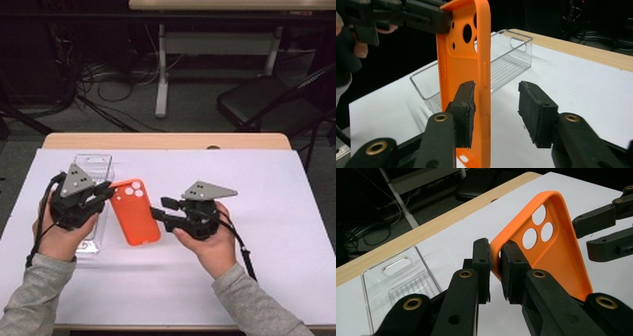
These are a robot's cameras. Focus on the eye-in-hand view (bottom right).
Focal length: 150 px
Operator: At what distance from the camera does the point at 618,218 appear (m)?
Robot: 0.154
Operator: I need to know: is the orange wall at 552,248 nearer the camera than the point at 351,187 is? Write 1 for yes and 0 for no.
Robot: 1
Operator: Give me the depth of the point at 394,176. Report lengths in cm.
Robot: 144.4
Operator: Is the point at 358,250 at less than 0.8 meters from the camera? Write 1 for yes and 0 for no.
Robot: 0
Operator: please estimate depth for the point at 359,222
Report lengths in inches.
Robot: 59.7
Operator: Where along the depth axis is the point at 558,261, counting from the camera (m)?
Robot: 0.142
